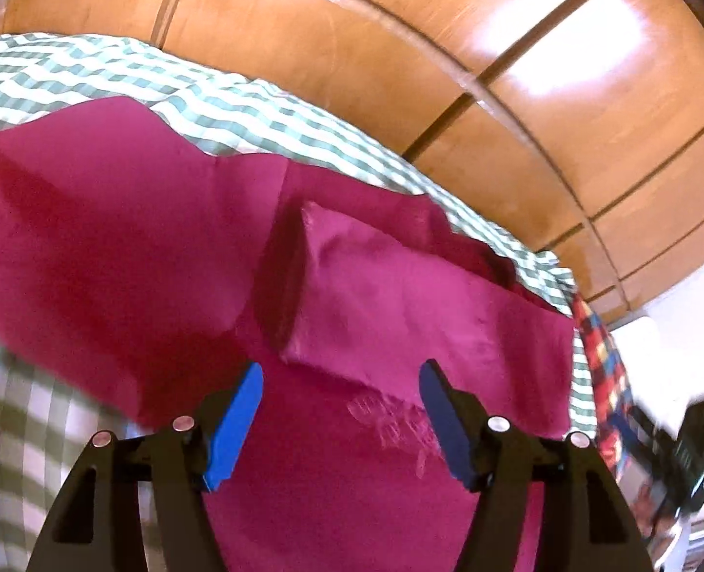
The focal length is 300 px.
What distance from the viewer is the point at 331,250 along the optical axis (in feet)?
0.57

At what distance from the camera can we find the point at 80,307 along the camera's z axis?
9.0cm

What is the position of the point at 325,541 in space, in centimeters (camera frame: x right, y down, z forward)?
(-1.0, 11.5, 9.9)

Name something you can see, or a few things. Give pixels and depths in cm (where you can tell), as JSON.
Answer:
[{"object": "magenta sweater", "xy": [330, 490], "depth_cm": 11.5}, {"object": "green-and-white checked cloth", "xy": [13, 418]}, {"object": "embossed flower design", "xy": [393, 423], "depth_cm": 15.1}, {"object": "wooden panelled wall", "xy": [437, 62], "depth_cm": 23.0}, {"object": "multicoloured plaid cloth", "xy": [603, 369]}]

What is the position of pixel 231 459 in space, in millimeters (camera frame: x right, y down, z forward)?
(-35, 51, 73)

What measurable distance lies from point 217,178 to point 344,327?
0.12m

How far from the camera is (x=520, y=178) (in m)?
0.35

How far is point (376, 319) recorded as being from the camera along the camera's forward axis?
17.3 cm

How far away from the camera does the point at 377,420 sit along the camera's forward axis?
0.482 feet

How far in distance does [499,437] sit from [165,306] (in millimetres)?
138

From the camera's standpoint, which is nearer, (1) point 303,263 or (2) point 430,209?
(1) point 303,263

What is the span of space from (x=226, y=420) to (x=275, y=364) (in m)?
0.06

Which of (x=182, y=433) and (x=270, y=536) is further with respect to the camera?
(x=270, y=536)

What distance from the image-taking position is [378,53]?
8.82 inches

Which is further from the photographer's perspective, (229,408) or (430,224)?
(430,224)

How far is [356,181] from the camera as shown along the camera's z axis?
234mm

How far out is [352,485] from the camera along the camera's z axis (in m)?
0.12

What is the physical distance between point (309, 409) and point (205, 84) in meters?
0.28
